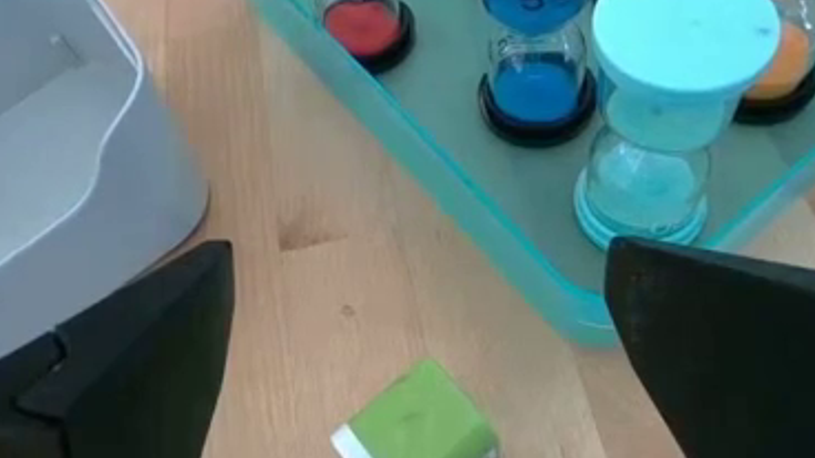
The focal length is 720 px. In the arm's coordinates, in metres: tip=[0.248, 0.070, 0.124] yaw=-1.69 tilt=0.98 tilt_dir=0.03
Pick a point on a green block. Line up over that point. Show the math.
Green block: at (410, 434)
Where the gripper would land: (489, 440)
Error right in the picture ≈ -0.021 m
Error up in the picture ≈ 0.002 m
Picture right, in the arm's axes = (cos(yaw), sin(yaw)) = (cos(-1.69), sin(-1.69)) = (-0.119, -0.993)
Picture up, in the arm's axes = (-sin(yaw), cos(yaw)) = (0.993, -0.119)
Move = error right × picture right + error up × picture up = -0.021 × (-0.119, -0.993) + 0.002 × (0.993, -0.119) = (0.004, 0.021) m
New position = tip + move = (0.248, 0.070) + (0.004, 0.021) = (0.252, 0.091) m
Distance to move = √(0.004² + 0.021²) = 0.021 m
Lined up to begin with (within 0.02 m)? 0.021 ≥ 0.02, so no
